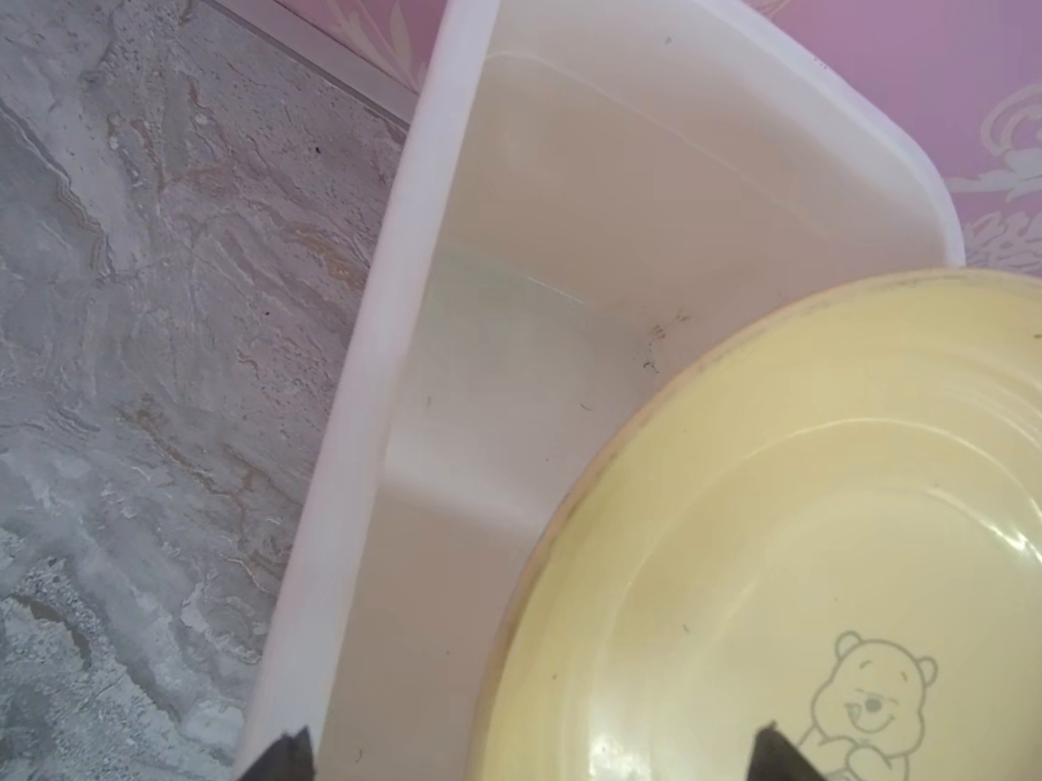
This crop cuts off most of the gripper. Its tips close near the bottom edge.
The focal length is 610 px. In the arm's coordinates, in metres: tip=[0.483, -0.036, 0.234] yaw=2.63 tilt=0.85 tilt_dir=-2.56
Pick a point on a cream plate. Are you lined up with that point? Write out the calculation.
Cream plate: pixel (928, 536)
Where the gripper would land if it went straight down: (481, 737)
Error right in the image ~ 0.107 m
Error up in the image ~ 0.036 m
Image right, in the arm's axes = (cos(yaw), sin(yaw)) = (cos(2.63), sin(2.63)) = (-0.872, 0.490)
Image up, in the arm's axes = (-sin(yaw), cos(yaw)) = (-0.490, -0.872)
Move = error right * image right + error up * image up = 0.107 * (-0.872, 0.490) + 0.036 * (-0.490, -0.872) = (-0.111, 0.021) m
Target = tip + move = (0.483, -0.036) + (-0.111, 0.021) = (0.372, -0.015) m
Distance to move = sqrt((-0.111)**2 + 0.021**2) = 0.113 m
Lined up (within 0.02 m)? 0.113 >= 0.02, so no
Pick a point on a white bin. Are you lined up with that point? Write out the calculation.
White bin: pixel (728, 215)
Where the gripper would land if it went straight down: (481, 737)
Error right in the image ~ 0.162 m
Error up in the image ~ 0.191 m
Image right, in the arm's axes = (cos(yaw), sin(yaw)) = (cos(2.63), sin(2.63)) = (-0.872, 0.490)
Image up, in the arm's axes = (-sin(yaw), cos(yaw)) = (-0.490, -0.872)
Move = error right * image right + error up * image up = 0.162 * (-0.872, 0.490) + 0.191 * (-0.490, -0.872) = (-0.235, -0.087) m
Target = tip + move = (0.483, -0.036) + (-0.235, -0.087) = (0.248, -0.123) m
Distance to move = sqrt((-0.235)**2 + (-0.087)**2) = 0.251 m
Lined up (within 0.02 m)? 0.251 >= 0.02, so no
